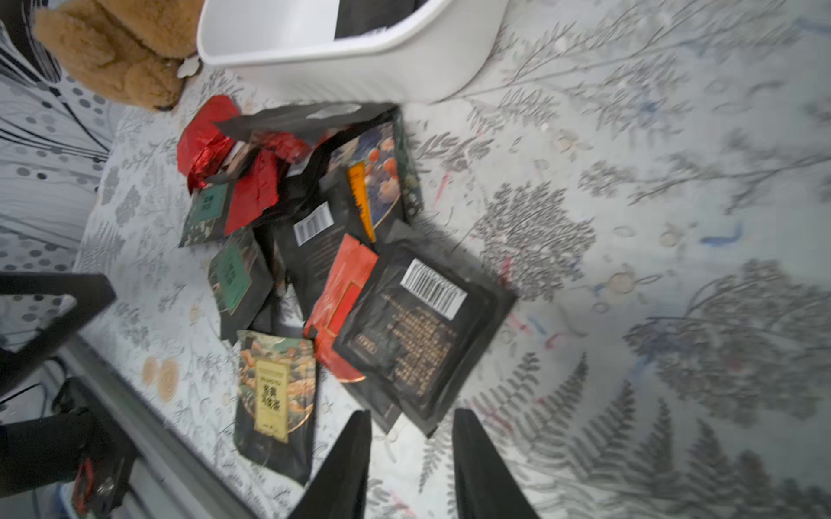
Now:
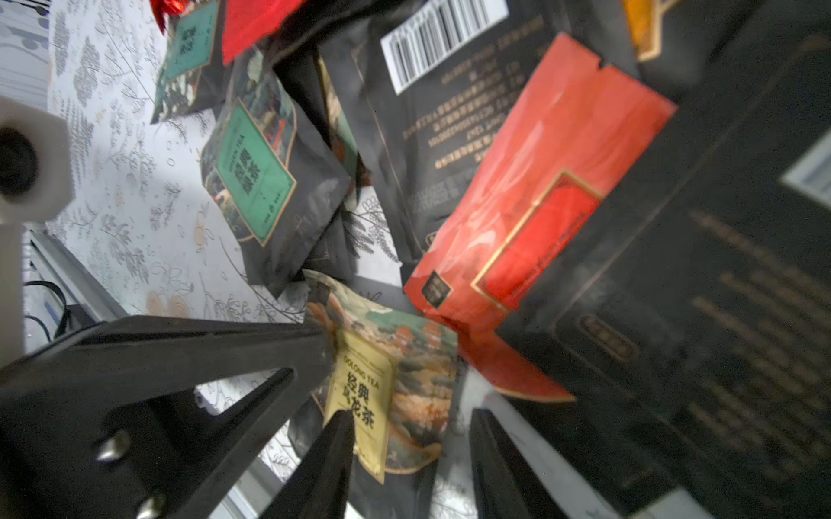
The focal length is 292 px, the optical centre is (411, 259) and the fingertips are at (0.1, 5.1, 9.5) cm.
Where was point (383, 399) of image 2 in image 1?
[283, 389]
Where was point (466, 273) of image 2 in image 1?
[323, 323]
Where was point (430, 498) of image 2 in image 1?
[312, 440]
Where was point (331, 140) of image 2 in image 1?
[273, 262]
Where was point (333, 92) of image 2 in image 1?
[275, 242]
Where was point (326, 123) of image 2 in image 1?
[271, 254]
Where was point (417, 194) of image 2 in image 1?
[308, 288]
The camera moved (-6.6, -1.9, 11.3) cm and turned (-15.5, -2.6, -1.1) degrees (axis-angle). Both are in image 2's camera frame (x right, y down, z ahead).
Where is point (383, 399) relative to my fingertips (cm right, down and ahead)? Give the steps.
Match in image 1: (283, 389)
Lens distortion: small
Corrected for the turn = (283, 389) rotated by (15.5, 2.6, 1.1) degrees = (306, 299)
Shift in y = 299 - 399 = -100 px
Pixels from centre = 299 - 259 = 40 px
Depth = (focal length · move down - pixels from centre · move ahead) / shift = (292 · (-1.9) - 40 · 11.3) / (-100) = (-554.8 - 452) / (-100) = -1006.8 / (-100) = 10.1 cm
Right of the camera ≈ -1.0 cm
Down from the camera ≈ 4.5 cm
From the fingertips = (right, down, depth) - fingertips = (-1.0, 4.5, 10.1) - (0.1, 5.1, 9.5) = (-1.1, -0.6, 0.6) cm
Between the fingers? maybe
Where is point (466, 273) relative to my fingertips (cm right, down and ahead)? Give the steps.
Match in image 1: (323, 323)
Lens distortion: small
Corrected for the turn = (323, 323) rotated by (15.5, 2.6, 1.1) degrees = (339, 241)
Shift in x = 339 - 466 = -127 px
Pixels from centre = 339 - 411 = -72 px
Depth = (focal length · move right - pixels from centre · move ahead) / shift = (292 · (-6.6) - (-72) · 11.3) / (-127) = (-1927.2 - (-813.6)) / (-127) = -1113.6 / (-127) = 8.8 cm
Right of the camera = (x - centre x) · depth / focal length = (466 - 411) · 8.8 / 292 = 1.7 cm
Down from the camera = (y - centre y) · depth / focal length = (273 - 259) · 8.8 / 292 = 0.4 cm
From the fingertips = (right, down, depth) - fingertips = (1.7, 0.4, 8.8) - (0.1, 5.1, 9.5) = (1.6, -4.7, -0.7) cm
Between the fingers? no
